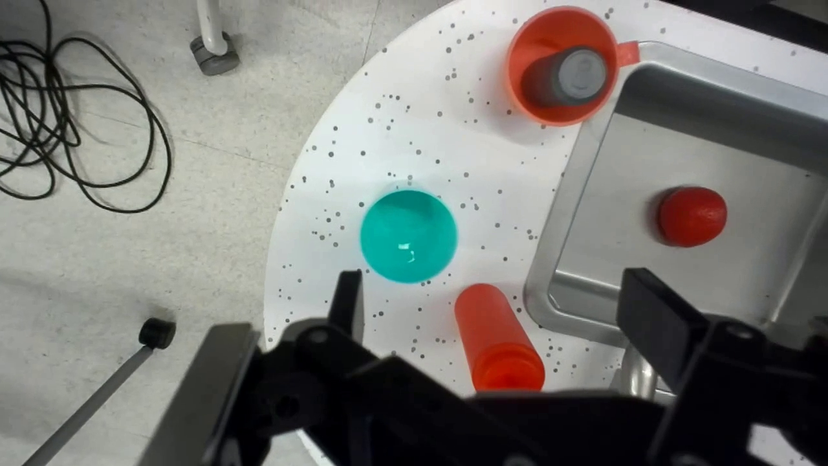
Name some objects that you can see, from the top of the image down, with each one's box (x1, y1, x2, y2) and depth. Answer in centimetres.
1. black cable: [0, 0, 172, 214]; 80.4 cm
2. orange cup: [505, 6, 640, 126]; 23.9 cm
3. metal tray: [525, 43, 828, 346]; 34.6 cm
4. gray cylindrical object: [521, 47, 608, 107]; 22.3 cm
5. red tomato: [658, 187, 727, 247]; 34.1 cm
6. teal bowl: [360, 190, 458, 283]; 23.6 cm
7. orange cup: [455, 283, 545, 391]; 22.1 cm
8. gray cylindrical object: [23, 346, 153, 466]; 73.8 cm

